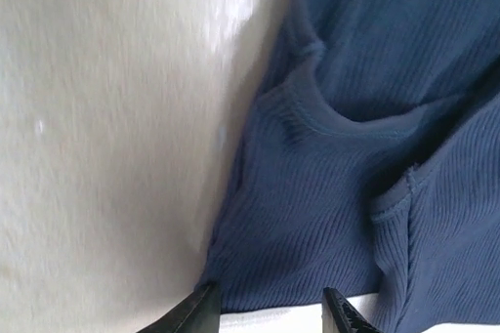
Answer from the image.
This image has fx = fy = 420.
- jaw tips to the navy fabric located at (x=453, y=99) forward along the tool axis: 0.04 metres
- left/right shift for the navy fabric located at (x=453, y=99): Right 0.06 metres
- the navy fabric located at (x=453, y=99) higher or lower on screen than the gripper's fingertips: Higher
